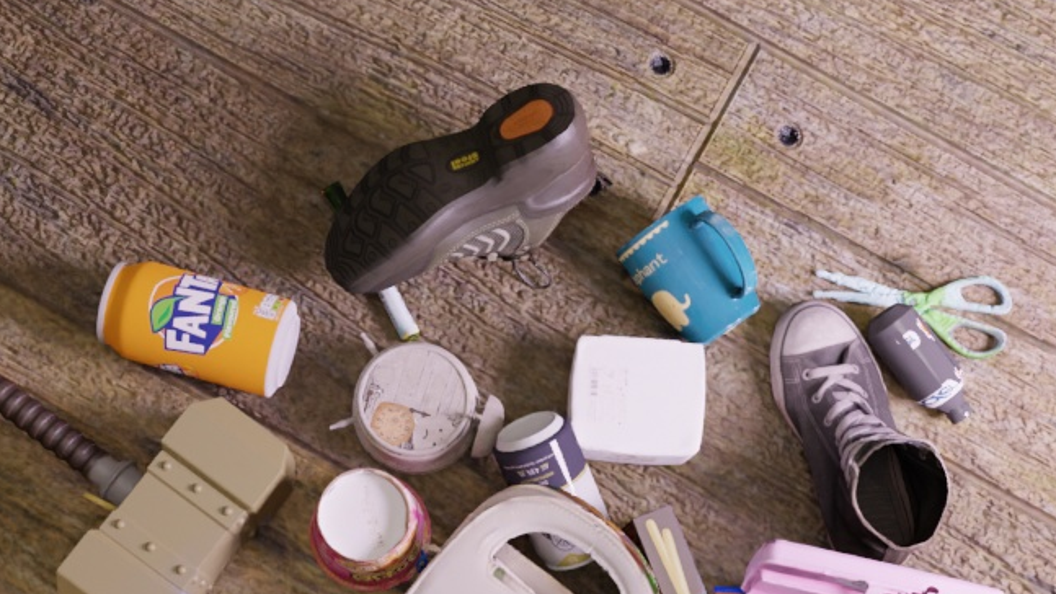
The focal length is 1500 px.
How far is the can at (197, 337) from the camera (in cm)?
117.6
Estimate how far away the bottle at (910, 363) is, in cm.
123.6
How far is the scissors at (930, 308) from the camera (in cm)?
126.1
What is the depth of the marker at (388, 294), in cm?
122.6
